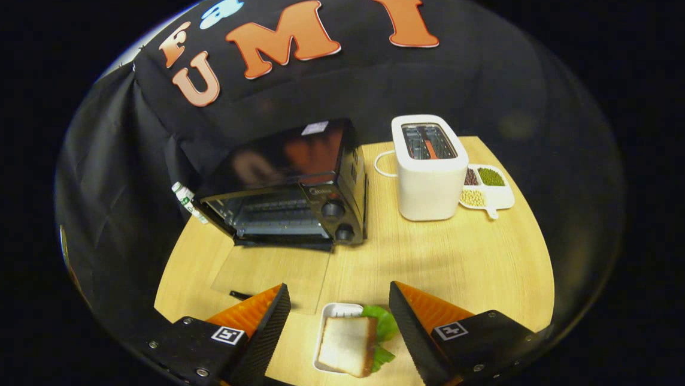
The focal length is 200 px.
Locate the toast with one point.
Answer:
(346, 345)

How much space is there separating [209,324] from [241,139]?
0.871 meters

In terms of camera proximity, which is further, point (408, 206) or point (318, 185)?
point (408, 206)

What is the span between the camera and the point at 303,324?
269mm

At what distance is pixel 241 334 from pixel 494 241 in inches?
16.86

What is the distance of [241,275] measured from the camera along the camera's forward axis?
373 mm

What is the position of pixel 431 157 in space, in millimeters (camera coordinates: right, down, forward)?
(143, -68, 291)

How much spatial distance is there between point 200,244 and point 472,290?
715 mm

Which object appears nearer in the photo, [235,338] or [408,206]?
[235,338]

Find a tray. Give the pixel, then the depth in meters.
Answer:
(336, 310), 0.260 meters

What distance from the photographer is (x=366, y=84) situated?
21.00 inches

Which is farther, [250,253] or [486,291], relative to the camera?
[250,253]

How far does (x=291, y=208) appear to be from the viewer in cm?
43.7

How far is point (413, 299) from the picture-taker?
0.345ft

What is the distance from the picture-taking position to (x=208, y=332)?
51mm

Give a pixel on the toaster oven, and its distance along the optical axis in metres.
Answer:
[288, 190], 0.267 metres

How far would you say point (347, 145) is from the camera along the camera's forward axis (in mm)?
324

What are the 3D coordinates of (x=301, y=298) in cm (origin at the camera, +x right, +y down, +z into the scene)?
(-7.6, 22.5, 31.3)

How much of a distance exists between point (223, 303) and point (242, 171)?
0.347 meters

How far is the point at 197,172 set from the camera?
0.915 m
